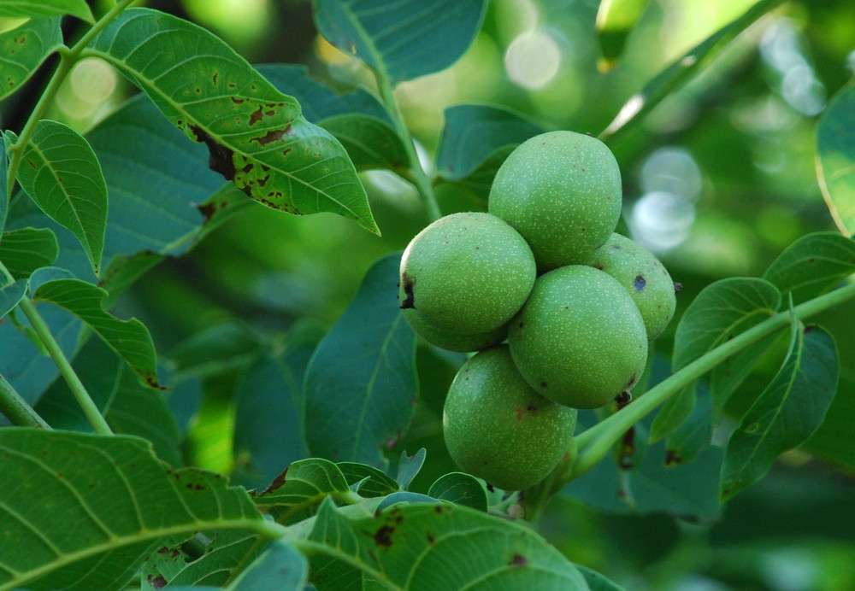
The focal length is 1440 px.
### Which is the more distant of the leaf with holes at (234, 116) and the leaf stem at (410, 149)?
The leaf stem is farther.

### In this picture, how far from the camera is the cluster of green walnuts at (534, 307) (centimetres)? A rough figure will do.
That's 47 centimetres.

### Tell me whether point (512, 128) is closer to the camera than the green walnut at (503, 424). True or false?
false

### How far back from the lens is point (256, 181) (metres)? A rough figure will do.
Point (256, 181) sits about 0.46 metres away.

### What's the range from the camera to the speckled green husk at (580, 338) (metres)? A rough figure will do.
0.46 metres, roughly.

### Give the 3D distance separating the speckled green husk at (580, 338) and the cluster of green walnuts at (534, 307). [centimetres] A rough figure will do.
Close to 2 centimetres.

